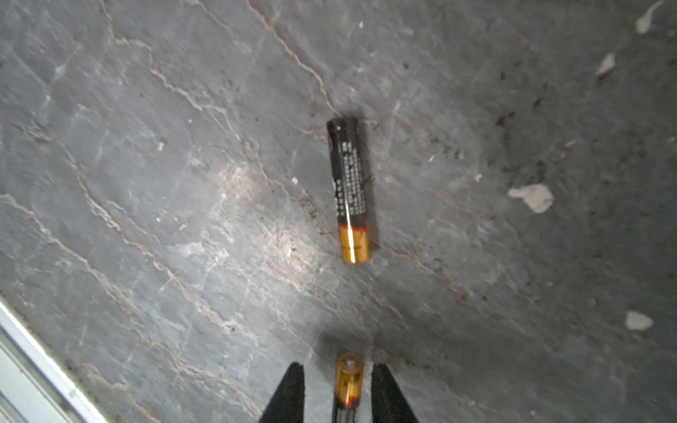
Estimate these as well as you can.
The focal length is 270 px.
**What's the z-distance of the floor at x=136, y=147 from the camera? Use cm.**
10.4cm

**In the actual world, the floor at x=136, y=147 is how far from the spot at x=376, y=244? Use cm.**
9.6cm

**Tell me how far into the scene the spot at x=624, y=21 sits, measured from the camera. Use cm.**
7.8cm

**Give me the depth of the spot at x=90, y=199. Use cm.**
11.0cm

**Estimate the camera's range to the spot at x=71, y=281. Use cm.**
11.7cm

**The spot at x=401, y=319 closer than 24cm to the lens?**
yes

